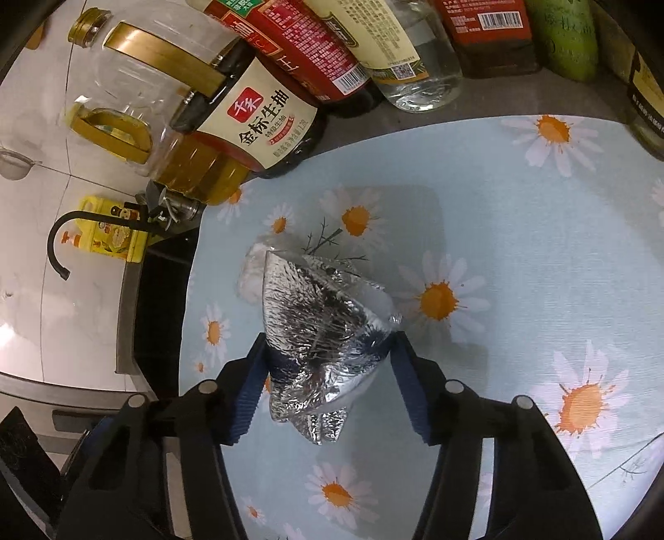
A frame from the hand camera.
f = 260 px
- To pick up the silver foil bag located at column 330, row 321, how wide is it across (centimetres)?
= 5.3
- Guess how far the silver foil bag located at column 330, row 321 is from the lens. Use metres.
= 0.093
